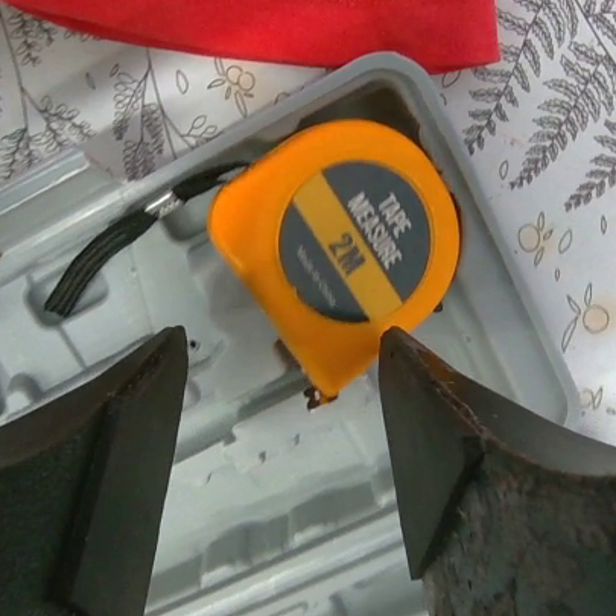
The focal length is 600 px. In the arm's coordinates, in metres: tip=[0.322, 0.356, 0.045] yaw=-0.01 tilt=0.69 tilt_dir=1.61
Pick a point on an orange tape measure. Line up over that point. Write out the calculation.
Orange tape measure: pixel (347, 245)
Spot straight below the gripper: (281, 338)
Error right in the image ≈ 0.017 m
Error up in the image ≈ 0.023 m
Image right, in the arm's axes = (cos(yaw), sin(yaw)) = (cos(-0.01), sin(-0.01)) = (1.000, -0.010)
Image up, in the arm's axes = (-sin(yaw), cos(yaw)) = (0.010, 1.000)
Move = error right * image right + error up * image up = 0.017 * (1.000, -0.010) + 0.023 * (0.010, 1.000) = (0.017, 0.023) m
New position = tip + move = (0.322, 0.356) + (0.017, 0.023) = (0.339, 0.379) m
Length of the move = sqrt(0.017^2 + 0.023^2) = 0.029 m
Already lined up (within 0.02 m)? 0.029 >= 0.02, so no
